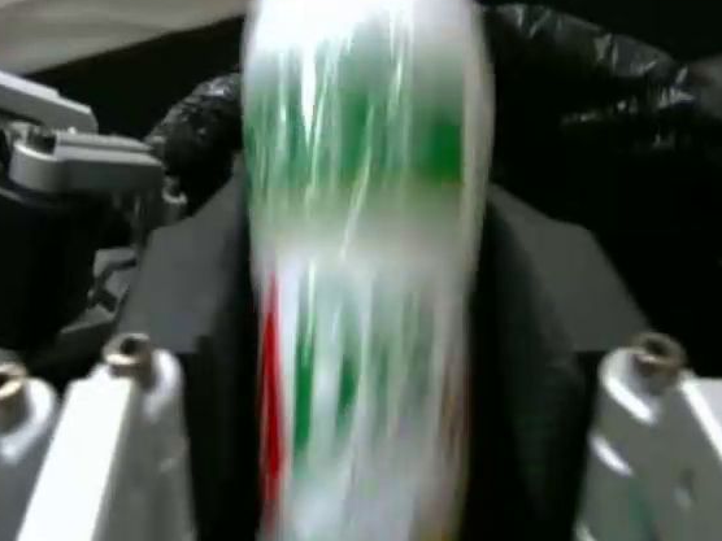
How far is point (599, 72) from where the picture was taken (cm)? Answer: 16.8
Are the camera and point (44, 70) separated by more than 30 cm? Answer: Yes.
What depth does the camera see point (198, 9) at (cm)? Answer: 47.5
